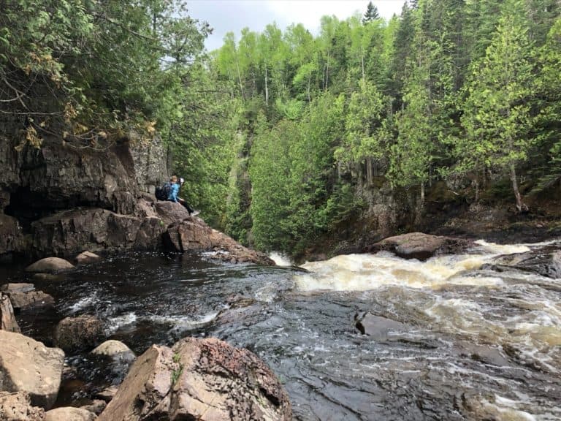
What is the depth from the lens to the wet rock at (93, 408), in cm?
435.2
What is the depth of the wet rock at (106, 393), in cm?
474.6
